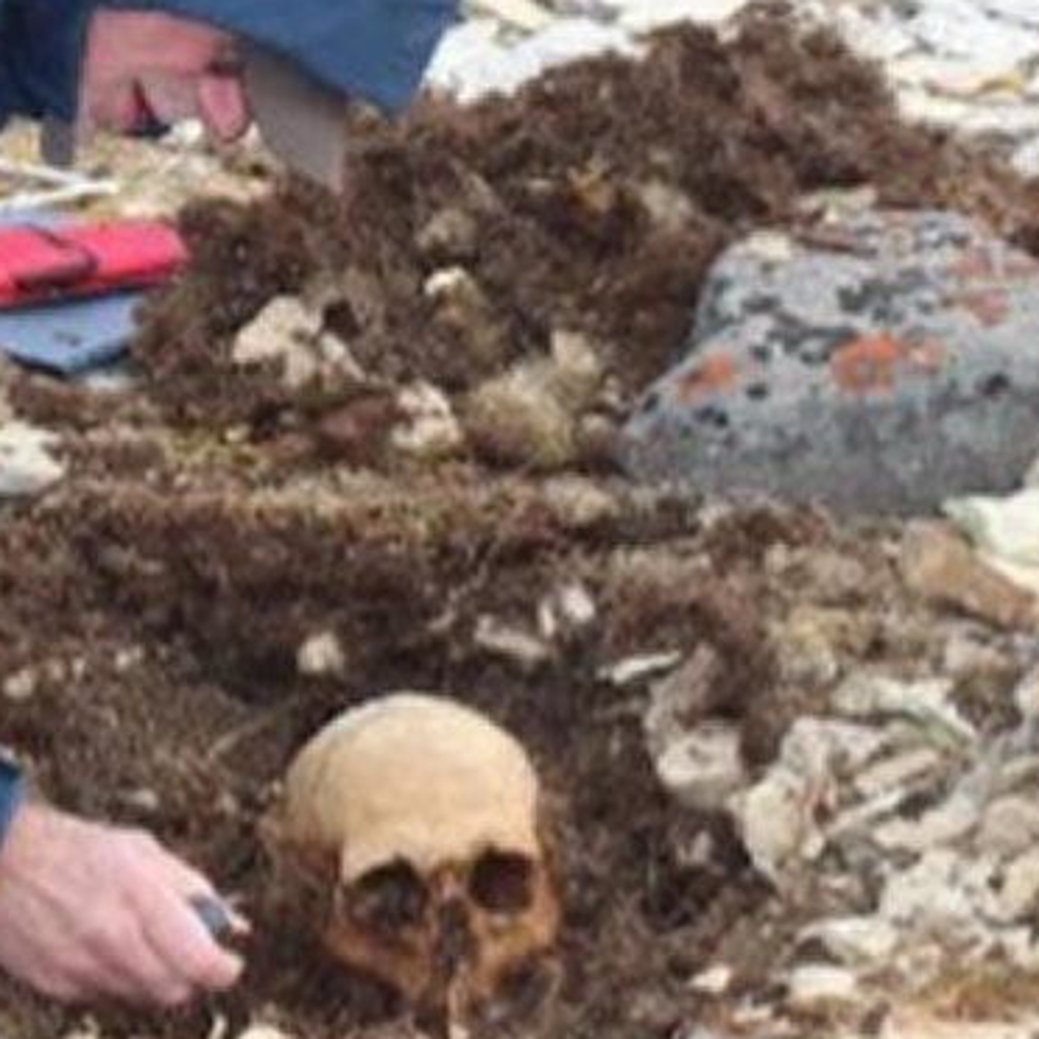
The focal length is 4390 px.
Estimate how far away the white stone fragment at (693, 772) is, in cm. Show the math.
Endpoints: (653, 766), (746, 766)
Real span ~ 10.8 cm
Span in the image = 746 - 653 = 93 px
Depth = focal length * real span / span in the image = 4390 * 10.8 / 93 = 509.8 cm
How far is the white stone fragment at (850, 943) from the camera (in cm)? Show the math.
Endpoints: (800, 937), (900, 937)
Real span ~ 10.6 cm
Span in the image = 900 - 800 = 100 px
Depth = focal length * real span / span in the image = 4390 * 10.6 / 100 = 465.3 cm
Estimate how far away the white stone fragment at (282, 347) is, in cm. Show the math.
Endpoints: (230, 356), (322, 356)
Real span ~ 13.5 cm
Span in the image = 322 - 230 = 92 px
Depth = focal length * real span / span in the image = 4390 * 13.5 / 92 = 644.2 cm
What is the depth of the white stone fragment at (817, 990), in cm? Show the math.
Endpoints: (785, 989), (859, 989)
Real span ~ 7.6 cm
Span in the image = 859 - 785 = 74 px
Depth = focal length * real span / span in the image = 4390 * 7.6 / 74 = 450.9 cm
